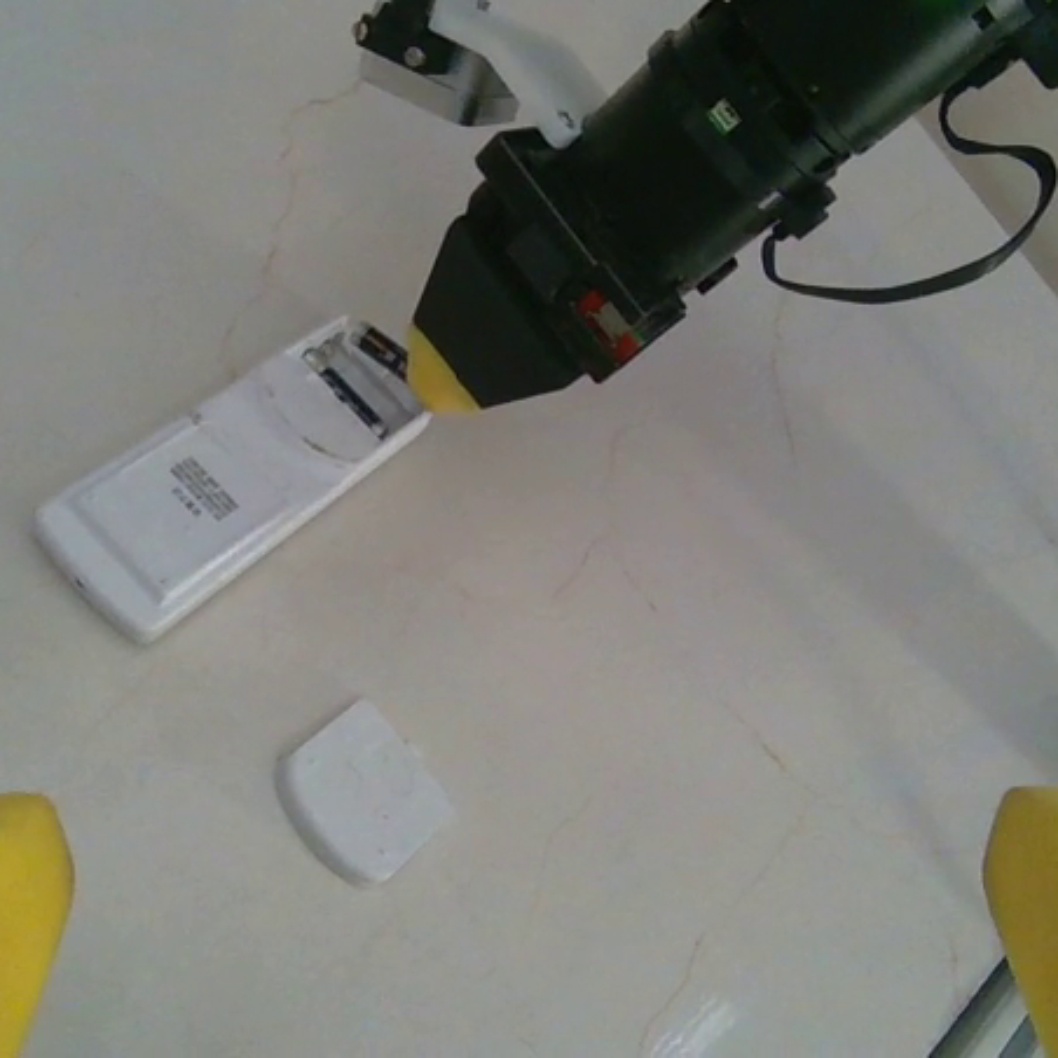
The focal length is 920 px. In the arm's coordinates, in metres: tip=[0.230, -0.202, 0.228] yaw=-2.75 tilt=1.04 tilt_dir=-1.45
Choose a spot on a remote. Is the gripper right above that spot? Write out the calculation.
Remote: at (221, 497)
Spot straight below the gripper: (226, 962)
Error right in the image ≈ -0.024 m
Error up in the image ≈ 0.138 m
Image right, in the arm's axes = (cos(yaw), sin(yaw)) = (cos(-2.75), sin(-2.75)) = (-0.924, -0.382)
Image up, in the arm's axes = (-sin(yaw), cos(yaw)) = (0.382, -0.924)
Move = error right * image right + error up * image up = -0.024 * (-0.924, -0.382) + 0.138 * (0.382, -0.924) = (0.075, -0.118) m
Goal = tip + move = (0.230, -0.202) + (0.075, -0.118) = (0.305, -0.320) m
Distance to move = sqrt(0.075^2 + (-0.118)^2) = 0.140 m
Lined up (within 0.02 m)? 0.140 >= 0.02, so no
